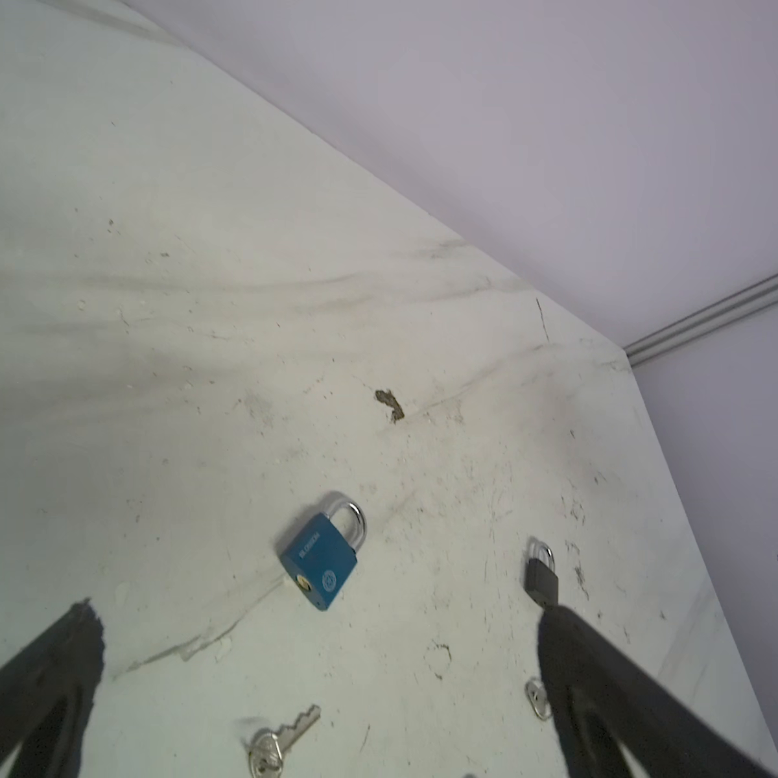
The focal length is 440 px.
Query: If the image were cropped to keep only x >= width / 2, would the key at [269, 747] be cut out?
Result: yes
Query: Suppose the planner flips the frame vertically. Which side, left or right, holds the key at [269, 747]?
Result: left
